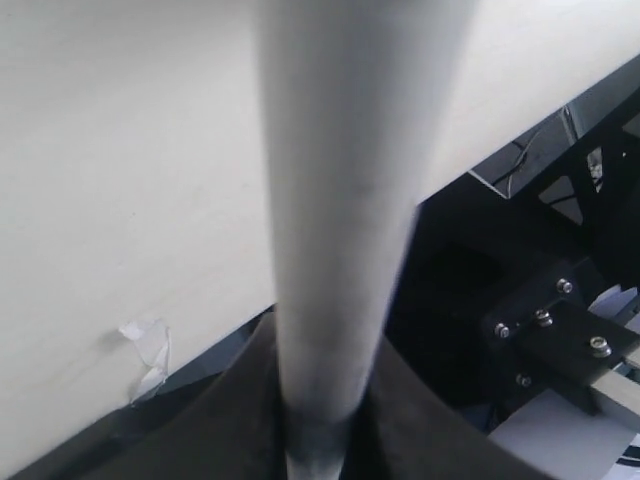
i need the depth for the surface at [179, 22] 24.9 centimeters
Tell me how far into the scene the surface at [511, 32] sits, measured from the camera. 30.4 centimeters
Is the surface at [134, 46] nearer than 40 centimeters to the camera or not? yep
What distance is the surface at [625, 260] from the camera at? 44.8 centimeters
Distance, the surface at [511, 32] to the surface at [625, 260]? 26.3 centimeters
